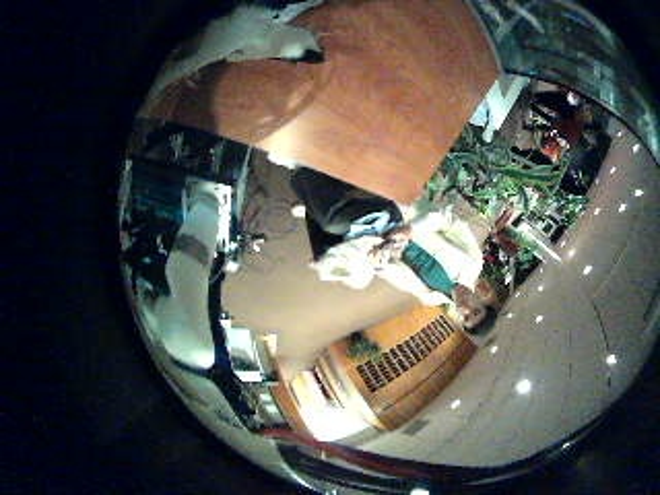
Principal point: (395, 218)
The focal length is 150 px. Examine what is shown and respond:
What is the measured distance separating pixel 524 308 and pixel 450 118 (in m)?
6.48

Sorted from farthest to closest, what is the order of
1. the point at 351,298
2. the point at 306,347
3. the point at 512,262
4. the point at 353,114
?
the point at 512,262
the point at 306,347
the point at 351,298
the point at 353,114

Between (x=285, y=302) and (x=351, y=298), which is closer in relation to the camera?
(x=285, y=302)

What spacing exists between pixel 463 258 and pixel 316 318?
2.70m

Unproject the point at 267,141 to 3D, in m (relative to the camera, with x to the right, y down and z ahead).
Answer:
(-0.219, -0.130, 0.196)

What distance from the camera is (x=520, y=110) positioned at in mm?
1903

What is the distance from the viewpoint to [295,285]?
1.49 m

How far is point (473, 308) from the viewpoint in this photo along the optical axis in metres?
0.65

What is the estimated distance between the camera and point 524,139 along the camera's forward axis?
7.026ft

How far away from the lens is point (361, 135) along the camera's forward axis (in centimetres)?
28.8

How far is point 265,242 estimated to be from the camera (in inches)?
39.35

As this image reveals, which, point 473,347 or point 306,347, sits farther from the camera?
point 473,347

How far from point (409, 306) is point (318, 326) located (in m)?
3.26

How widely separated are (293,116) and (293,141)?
4.4 cm

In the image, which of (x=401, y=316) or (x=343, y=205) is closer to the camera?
(x=343, y=205)

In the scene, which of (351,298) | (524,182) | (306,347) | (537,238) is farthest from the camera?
(537,238)

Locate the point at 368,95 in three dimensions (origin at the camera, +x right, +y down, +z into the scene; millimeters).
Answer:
(-53, -232, 244)

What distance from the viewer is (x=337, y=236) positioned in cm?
72.3

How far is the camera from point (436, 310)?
17.113ft

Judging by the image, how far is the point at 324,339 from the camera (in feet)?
9.75

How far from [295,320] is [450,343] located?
5.04m

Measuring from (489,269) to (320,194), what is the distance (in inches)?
281.65

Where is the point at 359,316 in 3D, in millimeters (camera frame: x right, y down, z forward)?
(-844, 2308, 3190)
